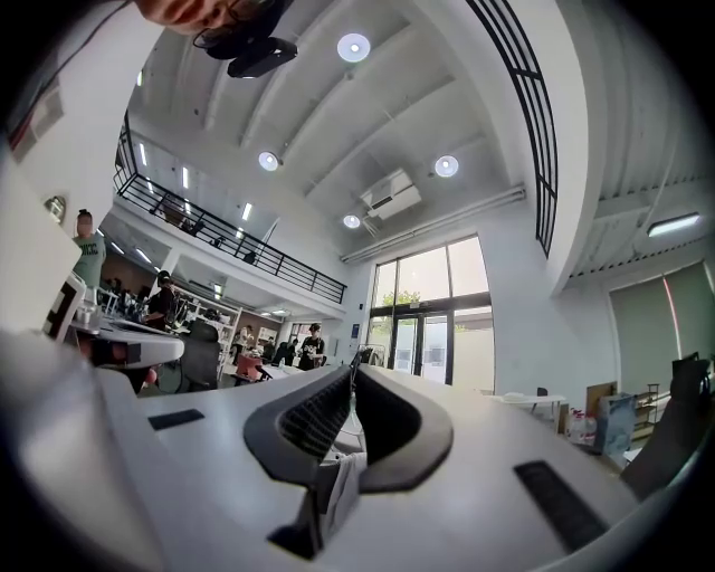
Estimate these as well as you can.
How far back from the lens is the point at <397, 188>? The point at <397, 188> appears at a camera distance of 411.6 cm.
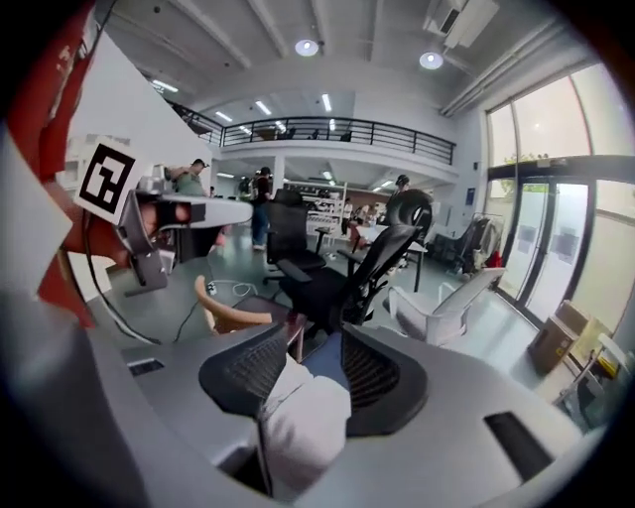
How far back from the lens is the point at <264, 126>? The point at <264, 126> appears at a camera distance of 418.4 cm.
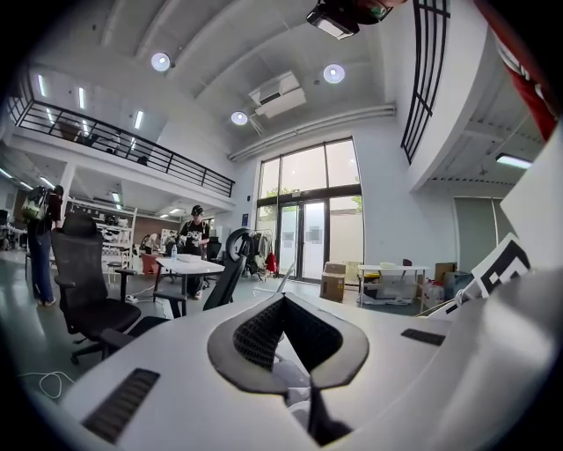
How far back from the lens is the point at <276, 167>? The point at <276, 167> appears at a camera distance of 488.9 cm.
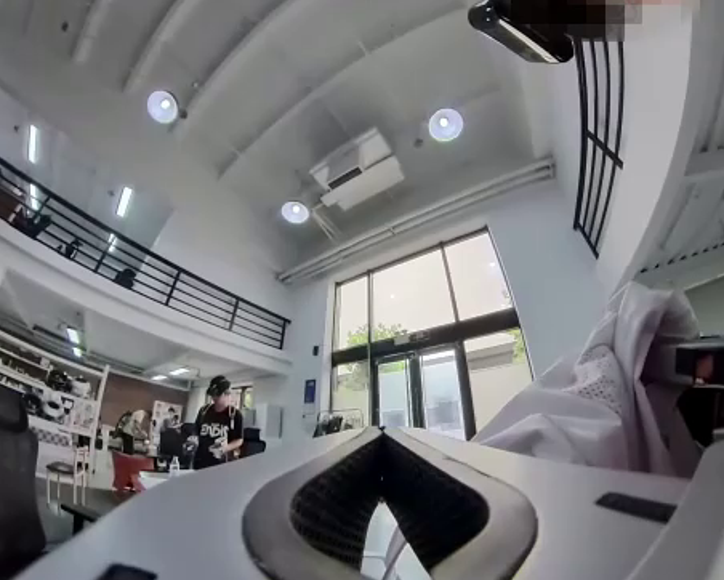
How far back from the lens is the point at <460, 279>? The point at <460, 279> appears at a camera distance of 415.3 cm.
